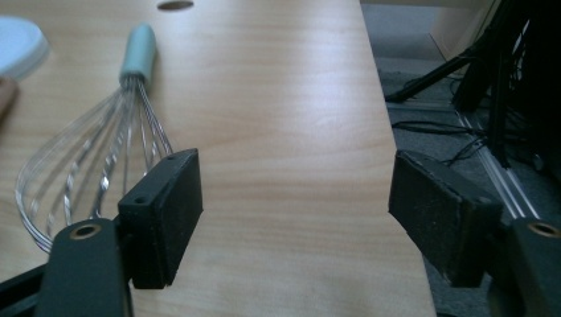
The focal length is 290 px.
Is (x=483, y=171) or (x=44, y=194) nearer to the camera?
(x=44, y=194)

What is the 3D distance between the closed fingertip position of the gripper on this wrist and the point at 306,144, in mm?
83

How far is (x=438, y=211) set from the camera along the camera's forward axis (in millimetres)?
79

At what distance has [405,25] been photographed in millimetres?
1946

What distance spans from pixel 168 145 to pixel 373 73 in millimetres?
183

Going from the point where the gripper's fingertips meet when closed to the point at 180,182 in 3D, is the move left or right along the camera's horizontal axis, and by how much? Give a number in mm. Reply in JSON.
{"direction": "left", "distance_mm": 37}

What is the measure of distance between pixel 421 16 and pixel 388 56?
69.1cm

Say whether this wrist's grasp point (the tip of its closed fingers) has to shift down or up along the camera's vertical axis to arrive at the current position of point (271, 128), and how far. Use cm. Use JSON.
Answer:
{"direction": "up", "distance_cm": 2.8}

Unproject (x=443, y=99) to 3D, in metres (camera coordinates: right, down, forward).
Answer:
(0.805, -0.288, 1.404)

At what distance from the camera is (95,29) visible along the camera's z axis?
34.5 cm

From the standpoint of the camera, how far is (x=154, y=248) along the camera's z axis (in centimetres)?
6.9

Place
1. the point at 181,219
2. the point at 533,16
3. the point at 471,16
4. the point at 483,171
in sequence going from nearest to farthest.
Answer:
the point at 181,219 → the point at 533,16 → the point at 483,171 → the point at 471,16

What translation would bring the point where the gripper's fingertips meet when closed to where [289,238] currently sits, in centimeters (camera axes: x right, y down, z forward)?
(-0.4, 3.4, 3.3)

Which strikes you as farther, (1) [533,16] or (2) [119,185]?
(1) [533,16]

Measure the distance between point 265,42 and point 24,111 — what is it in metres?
0.222

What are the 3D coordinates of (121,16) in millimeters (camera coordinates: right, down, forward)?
(-209, -187, 375)

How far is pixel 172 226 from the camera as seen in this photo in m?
0.076

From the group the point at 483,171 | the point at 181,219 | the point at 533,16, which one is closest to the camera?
the point at 181,219

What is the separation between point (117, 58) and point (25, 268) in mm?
220

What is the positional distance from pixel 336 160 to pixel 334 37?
0.187 m

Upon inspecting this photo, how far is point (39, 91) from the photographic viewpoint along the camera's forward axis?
24.6 cm

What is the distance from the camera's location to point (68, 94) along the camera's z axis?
0.243 meters

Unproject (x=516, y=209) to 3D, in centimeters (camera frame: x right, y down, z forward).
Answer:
(80.3, 17.4, 96.7)

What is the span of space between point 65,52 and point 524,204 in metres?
1.294

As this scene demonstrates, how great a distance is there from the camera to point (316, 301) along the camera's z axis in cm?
12.4

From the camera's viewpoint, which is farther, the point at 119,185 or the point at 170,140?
the point at 170,140

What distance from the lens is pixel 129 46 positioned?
25.0cm
